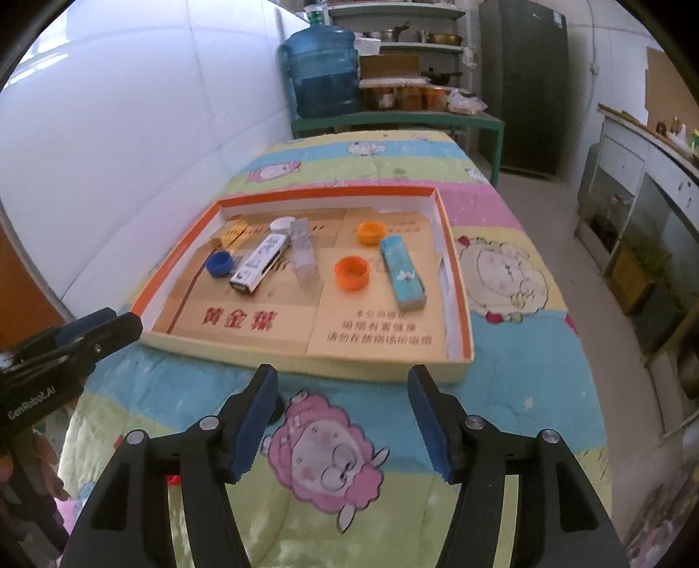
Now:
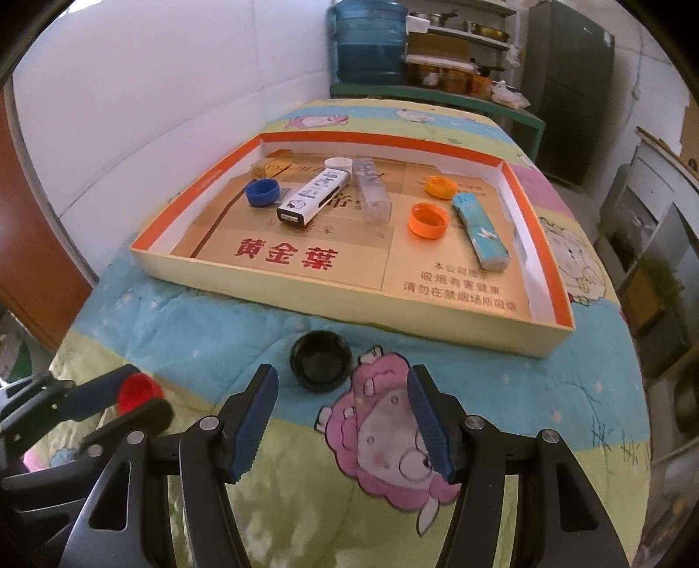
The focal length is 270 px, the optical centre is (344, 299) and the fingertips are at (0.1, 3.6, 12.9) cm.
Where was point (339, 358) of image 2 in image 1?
[274, 401]
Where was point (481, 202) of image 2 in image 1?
[408, 240]
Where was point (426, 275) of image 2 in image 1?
[347, 323]
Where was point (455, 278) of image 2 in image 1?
[374, 323]
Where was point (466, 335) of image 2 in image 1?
[376, 375]
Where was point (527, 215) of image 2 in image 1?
[449, 247]
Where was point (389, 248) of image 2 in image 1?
[317, 304]
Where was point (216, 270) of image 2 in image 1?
[186, 343]
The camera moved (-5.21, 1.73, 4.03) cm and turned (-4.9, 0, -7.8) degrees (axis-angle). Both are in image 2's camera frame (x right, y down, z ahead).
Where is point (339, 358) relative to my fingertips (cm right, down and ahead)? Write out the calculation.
Match in image 1: (274, 401)
Lens distortion: too large to triangulate
Depth by eye: about 12.8 cm
Right of the camera = (x - centre x) * depth / focal length = (339 - 344) * 12.8 / 270 = -0.2 cm
Down from the camera = (y - centre y) * depth / focal length = (358 - 299) * 12.8 / 270 = 2.8 cm
Offset = (right, down, depth) - fingertips = (-0.2, 2.8, 12.8) - (0.1, 3.6, 12.9) = (-0.3, -0.8, -0.1) cm
Would the fingertips close on that exact spot? yes
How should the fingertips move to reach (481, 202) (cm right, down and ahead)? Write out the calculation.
Match in image 1: (408, 240)
Lens distortion: too large to triangulate
Depth by eye: about 22.3 cm
Right of the camera: about 13.1 cm
Down from the camera: about -9.3 cm
Offset = (right, down, depth) - fingertips = (13.1, -9.3, 22.3) - (0.1, 3.6, 12.9) = (13.0, -12.9, 9.4) cm
Would the fingertips close on that exact spot? no
